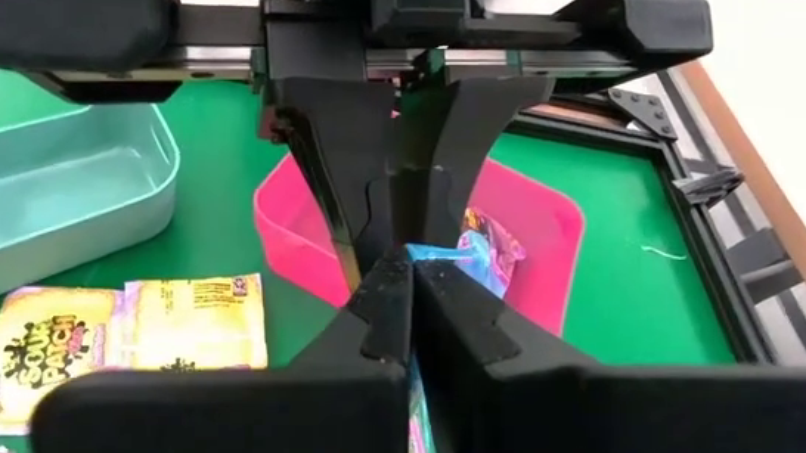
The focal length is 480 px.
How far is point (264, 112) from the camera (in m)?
0.12
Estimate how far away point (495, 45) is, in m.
0.14
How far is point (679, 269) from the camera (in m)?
0.40
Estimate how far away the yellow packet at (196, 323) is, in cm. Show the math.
Real size: about 7.7 cm
Edge pixels: (127, 326), (263, 321)
Apparent size = sqrt((263 - 127)^2 + (326 - 321)^2) = 136 px
Depth = focal length * real size / apparent size = 480 * 7.7 / 136 = 27.2 cm
